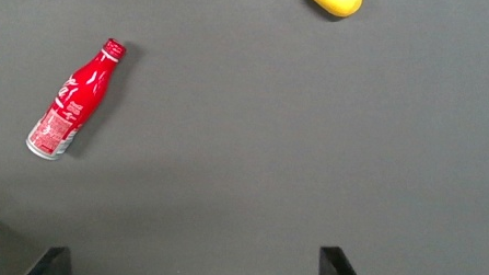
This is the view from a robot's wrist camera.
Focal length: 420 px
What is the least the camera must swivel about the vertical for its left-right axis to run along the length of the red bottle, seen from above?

51 degrees.

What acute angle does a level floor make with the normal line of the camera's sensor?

77 degrees.

